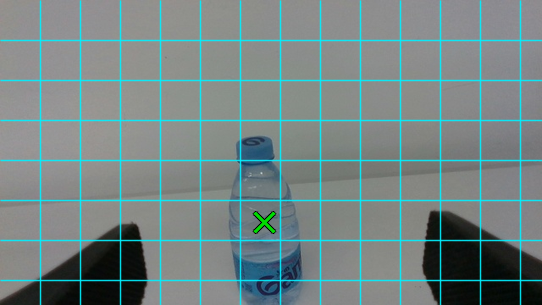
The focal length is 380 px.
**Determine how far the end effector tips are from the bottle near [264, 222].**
Close to 0.202 metres.

